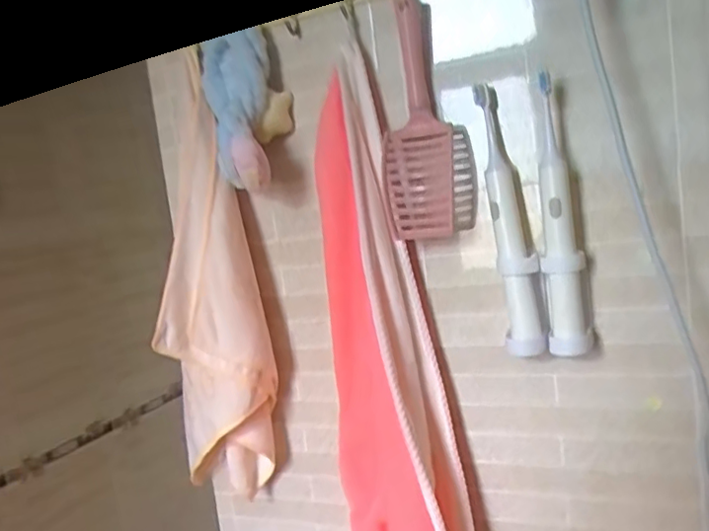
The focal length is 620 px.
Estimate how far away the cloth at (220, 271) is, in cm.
70.1
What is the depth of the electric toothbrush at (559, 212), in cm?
57.2
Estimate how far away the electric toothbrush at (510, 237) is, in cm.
59.7
